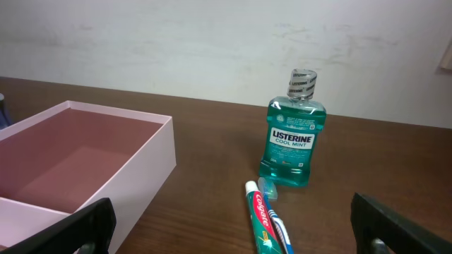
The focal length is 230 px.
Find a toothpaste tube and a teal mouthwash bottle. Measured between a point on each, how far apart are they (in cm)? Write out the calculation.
Toothpaste tube: pixel (263, 228), depth ≈ 26.6 cm
Teal mouthwash bottle: pixel (297, 113), depth ≈ 29.6 cm
Difference in the image plane ≈ 14.5 cm
Depth difference = 29.6 - 26.6 = 3.0 cm
Total distance = sqrt(difference in the image plane^2 + depth difference^2) = sqrt(14.5^2 + 3.0^2) = 14.8 cm
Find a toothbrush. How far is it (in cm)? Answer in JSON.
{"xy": [277, 221], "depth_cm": 28.0}
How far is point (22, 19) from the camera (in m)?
0.655
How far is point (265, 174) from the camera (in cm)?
36.1
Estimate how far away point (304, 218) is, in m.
0.304
